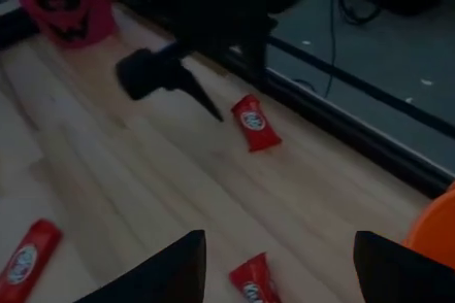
- In a mirror-image copy of the picture, is the red candy located at <251, 276> farther right than the red-wrapped candy bar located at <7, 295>?
- No
- In the camera image, does the red-wrapped candy bar fail to be on the gripper's left?
- No
